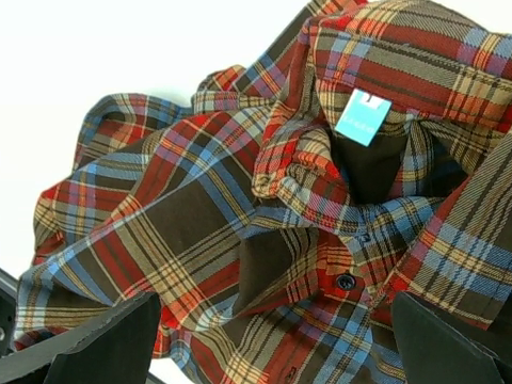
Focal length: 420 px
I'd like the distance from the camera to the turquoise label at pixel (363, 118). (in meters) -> 0.21 m from the camera.
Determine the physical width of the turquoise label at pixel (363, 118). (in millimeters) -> Just about 21 mm.
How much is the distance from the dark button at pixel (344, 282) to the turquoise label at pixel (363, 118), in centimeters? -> approx 11 cm
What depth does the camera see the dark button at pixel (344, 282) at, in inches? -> It's roughly 11 in from the lens.
